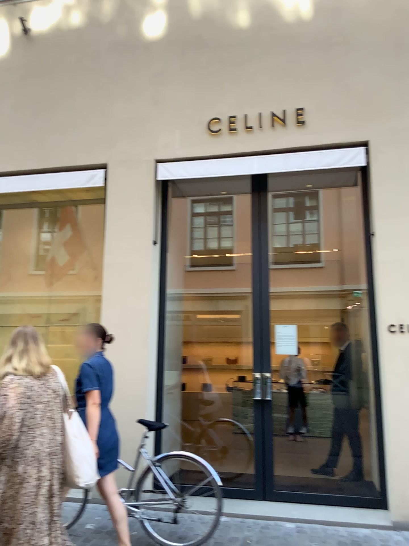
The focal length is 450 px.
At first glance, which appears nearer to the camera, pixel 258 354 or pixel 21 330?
pixel 21 330

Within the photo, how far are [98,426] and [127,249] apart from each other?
86.6 inches

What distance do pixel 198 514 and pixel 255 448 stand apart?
2.68 feet

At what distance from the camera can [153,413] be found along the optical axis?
177 inches

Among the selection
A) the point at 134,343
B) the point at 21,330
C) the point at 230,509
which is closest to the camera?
the point at 21,330

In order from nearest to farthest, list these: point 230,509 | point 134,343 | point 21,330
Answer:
1. point 21,330
2. point 230,509
3. point 134,343

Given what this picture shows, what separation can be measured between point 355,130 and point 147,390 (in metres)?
3.43

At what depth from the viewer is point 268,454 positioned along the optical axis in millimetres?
4449

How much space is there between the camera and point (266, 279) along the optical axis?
4797mm

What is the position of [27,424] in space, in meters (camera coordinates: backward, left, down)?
(-2.46, 0.96, 0.83)

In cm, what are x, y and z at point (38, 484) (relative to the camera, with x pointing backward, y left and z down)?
(-245, 90, 115)

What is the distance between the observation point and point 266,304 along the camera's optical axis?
4723 millimetres

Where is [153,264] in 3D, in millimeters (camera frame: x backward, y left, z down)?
(-4770, 547, -73)

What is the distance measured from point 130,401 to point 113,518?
1.44 metres

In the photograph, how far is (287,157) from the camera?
4.62 meters

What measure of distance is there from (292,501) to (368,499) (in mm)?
686

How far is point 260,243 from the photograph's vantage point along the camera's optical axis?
15.7 feet

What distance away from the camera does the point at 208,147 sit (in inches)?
195

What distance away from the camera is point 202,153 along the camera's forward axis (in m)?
4.88

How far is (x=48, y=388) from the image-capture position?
2598 millimetres

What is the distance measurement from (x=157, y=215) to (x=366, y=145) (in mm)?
2252

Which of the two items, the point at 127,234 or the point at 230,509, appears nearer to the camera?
the point at 230,509

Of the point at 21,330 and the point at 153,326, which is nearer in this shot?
the point at 21,330
